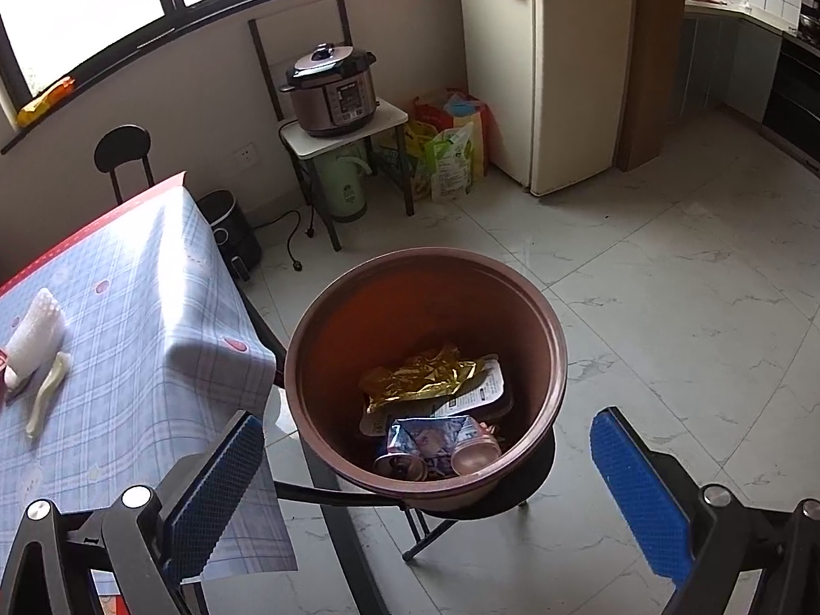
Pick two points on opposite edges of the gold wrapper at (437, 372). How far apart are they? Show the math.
Actual size: about 12.7 cm
Opposite edges: (368, 397), (475, 360)
Apparent size = sqrt((475 - 368)^2 + (397 - 360)^2) = 113 px
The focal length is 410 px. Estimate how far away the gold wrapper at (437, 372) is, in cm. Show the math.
Distance = focal length * actual size / apparent size = 410 * 12.7 / 113 = 46.1 cm
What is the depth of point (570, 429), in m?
0.971
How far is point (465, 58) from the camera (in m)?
1.460
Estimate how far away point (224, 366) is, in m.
0.343
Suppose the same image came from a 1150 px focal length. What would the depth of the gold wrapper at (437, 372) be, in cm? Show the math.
Distance = focal length * actual size / apparent size = 1150 * 12.7 / 113 = 129.2 cm
